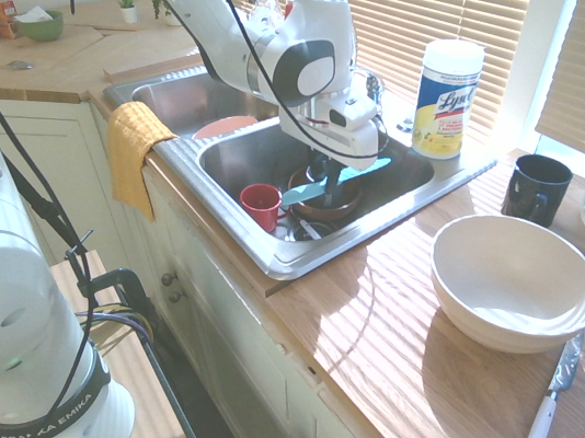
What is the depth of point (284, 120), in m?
0.763
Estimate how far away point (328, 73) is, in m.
0.571
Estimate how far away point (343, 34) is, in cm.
58.4
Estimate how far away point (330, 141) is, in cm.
69.4
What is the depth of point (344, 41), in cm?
59.0
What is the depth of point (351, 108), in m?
0.632
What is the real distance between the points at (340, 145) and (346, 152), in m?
0.016
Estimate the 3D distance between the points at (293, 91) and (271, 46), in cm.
6.1
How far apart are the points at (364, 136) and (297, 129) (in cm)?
14.8
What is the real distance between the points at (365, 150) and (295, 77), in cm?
17.6
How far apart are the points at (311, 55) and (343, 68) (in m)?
0.094
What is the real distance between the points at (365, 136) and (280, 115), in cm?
18.6
